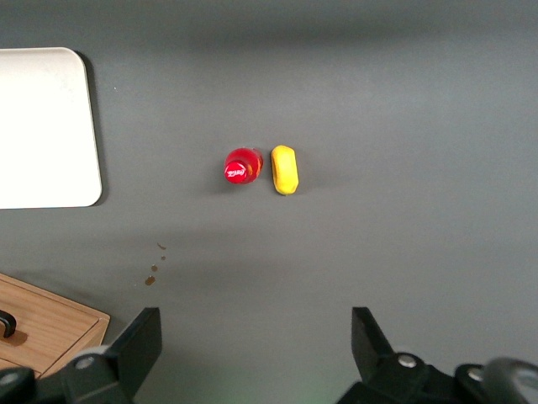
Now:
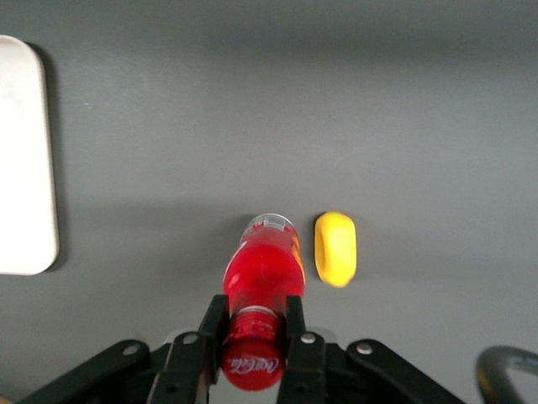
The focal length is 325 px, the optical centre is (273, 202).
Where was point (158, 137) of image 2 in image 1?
[164, 106]
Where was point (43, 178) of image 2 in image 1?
[89, 140]
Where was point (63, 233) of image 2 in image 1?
[105, 177]
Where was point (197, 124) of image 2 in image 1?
[189, 95]
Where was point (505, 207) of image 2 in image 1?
[394, 135]
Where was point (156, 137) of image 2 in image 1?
[163, 107]
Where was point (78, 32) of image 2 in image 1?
[106, 41]
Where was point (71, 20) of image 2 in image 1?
[101, 34]
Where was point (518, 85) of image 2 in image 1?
[391, 55]
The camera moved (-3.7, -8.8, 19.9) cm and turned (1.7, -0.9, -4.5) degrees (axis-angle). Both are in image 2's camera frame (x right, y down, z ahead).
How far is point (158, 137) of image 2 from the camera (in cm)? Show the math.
Same point in image 1: (164, 106)
Lens distortion: small
Without the rotation = (164, 106) rotated by (-1.7, 0.9, 4.5) degrees = (178, 109)
Parallax in y = 109 - 137 = -28 px
Pixels from centre = 109 - 202 = -93 px
Depth = (focal length × move down - pixels from centre × move ahead) / parallax = (325 × (-8.8) - (-93) × 19.9) / (-28) = (-2860 - (-1850.7)) / (-28) = -1009.3 / (-28) = 36.0 cm
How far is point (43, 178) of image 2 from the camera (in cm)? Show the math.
Same point in image 1: (89, 140)
Lens distortion: small
Without the rotation = (89, 140) rotated by (-1.7, 0.9, 4.5) degrees = (102, 137)
Parallax in x = 102 - 43 = 59 px
Pixels from centre = 102 - 273 = -171 px
Depth = (focal length × move right - pixels from centre × move ahead) / parallax = (325 × (-3.7) - (-171) × 19.9) / 59 = (-1202.5 - (-3402.9)) / 59 = 2200.4 / 59 = 37.3 cm
